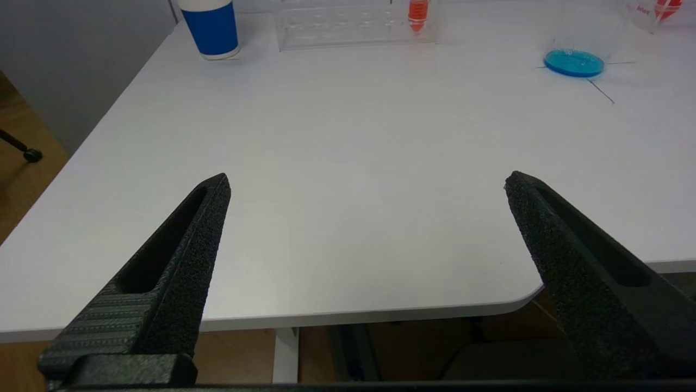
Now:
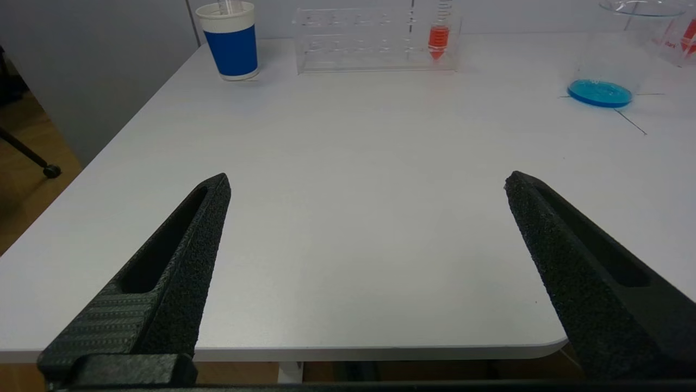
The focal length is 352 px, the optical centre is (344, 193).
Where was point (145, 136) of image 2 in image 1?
[130, 121]
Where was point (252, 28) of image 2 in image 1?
[230, 5]
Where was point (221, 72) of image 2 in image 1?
[201, 51]
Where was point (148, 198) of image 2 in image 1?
[139, 183]
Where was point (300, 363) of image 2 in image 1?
[295, 329]
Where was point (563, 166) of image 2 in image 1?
[535, 138]
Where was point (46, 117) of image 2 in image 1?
[20, 98]
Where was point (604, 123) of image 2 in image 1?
[577, 94]
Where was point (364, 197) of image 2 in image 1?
[347, 174]
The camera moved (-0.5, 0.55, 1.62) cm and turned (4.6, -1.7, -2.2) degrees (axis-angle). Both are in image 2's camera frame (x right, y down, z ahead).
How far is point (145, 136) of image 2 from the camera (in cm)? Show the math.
In image 1: (130, 121)
Lens distortion: small
Without the rotation = (130, 121) rotated by (-4.6, 1.7, 2.2) degrees = (149, 143)
Disparity in y = 143 − 136 = 7 px, too small to triangulate
Depth by eye ≈ 40.5 cm
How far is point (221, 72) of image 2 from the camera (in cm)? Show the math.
In image 1: (201, 51)
Lens distortion: small
Without the rotation = (201, 51) rotated by (-4.6, 1.7, 2.2) degrees = (222, 79)
Disparity in y = 79 − 72 = 7 px, too small to triangulate
Depth by eye ≈ 51.6 cm
